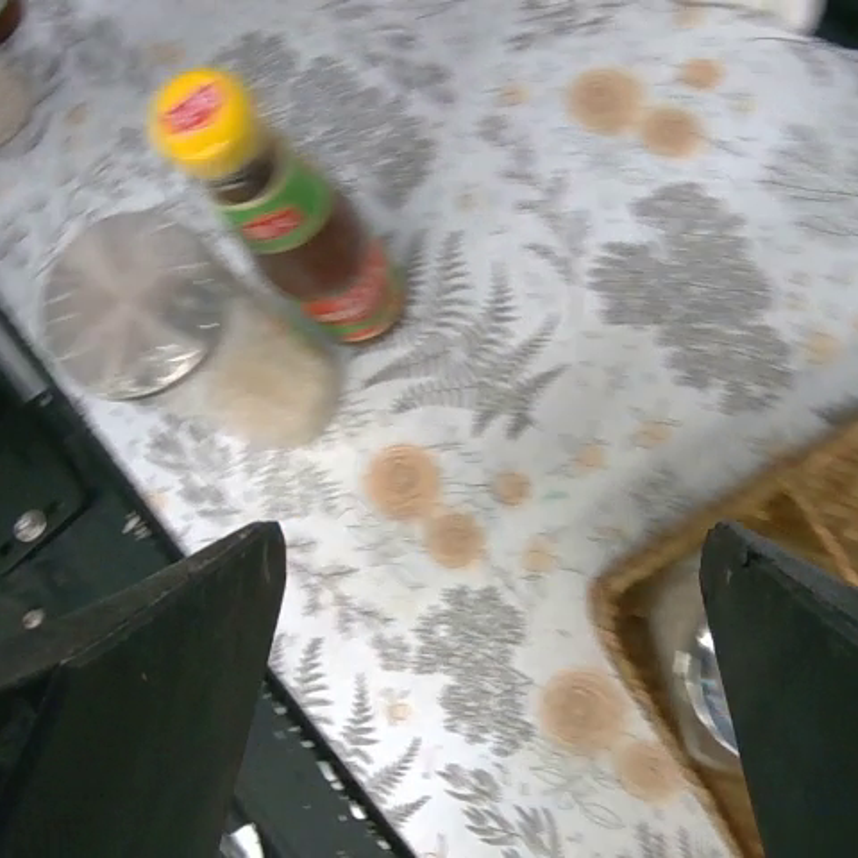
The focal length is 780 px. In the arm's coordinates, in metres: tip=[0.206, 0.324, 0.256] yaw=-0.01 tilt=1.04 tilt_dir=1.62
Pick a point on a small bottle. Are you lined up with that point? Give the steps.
Small bottle: pixel (288, 213)
Going straight down, the gripper lands at: (547, 554)
Offset right in the image ≈ -0.086 m
Offset up in the image ≈ 0.120 m
Image right, in the arm's axes = (cos(yaw), sin(yaw)) = (cos(-0.01), sin(-0.01)) = (1.000, -0.010)
Image up, in the arm's axes = (-sin(yaw), cos(yaw)) = (0.010, 1.000)
Move = offset right × image right + offset up × image up = -0.086 × (1.000, -0.010) + 0.120 × (0.010, 1.000) = (-0.085, 0.121) m
Goal = tip + move = (0.206, 0.324) + (-0.085, 0.121) = (0.121, 0.445) m
Distance to move = √((-0.085)² + 0.121²) = 0.148 m
Lined up (within 0.02 m)? 0.148 ≥ 0.02, so no
